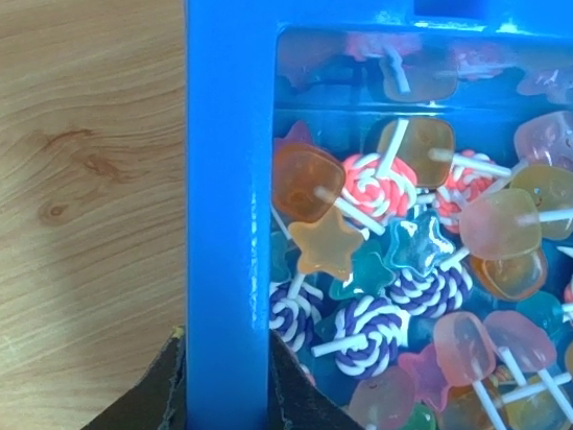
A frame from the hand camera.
Input: Depth to the candies at (x=527, y=285), please. Give it in mm. Roughly is fine. Say it as you would aloud.
Output: Two hundred fourteen millimetres
Input: how far is the candies at (x=527, y=285) from point (x=466, y=289) in real life
Give it in mm. Roughly is fine. Say it as you would aloud.
Output: Nineteen millimetres
Input: Depth comparison between point (x=189, y=337) and point (x=449, y=216): which is farther?
Output: Point (x=449, y=216)
Input: how far apart point (x=242, y=189) and point (x=431, y=359)
Give it in mm. Roughly is fine. Say it as you would aloud.
Output: One hundred thirty-one millimetres
Input: what is distance of point (x=466, y=289) to the camera
Give it in mm. Roughly is fine. Say it as you would aloud.
Output: Two hundred twelve millimetres
Input: Let me know the depth of point (x=431, y=359). Give it in mm. Roughly is fine. Say it as you would aloud.
Output: Two hundred ten millimetres
Input: How far are point (x=449, y=216) and point (x=189, y=337) from each other? Give it in mm. Roughly is fine. Say it as you would aloud.
Output: One hundred twenty-nine millimetres
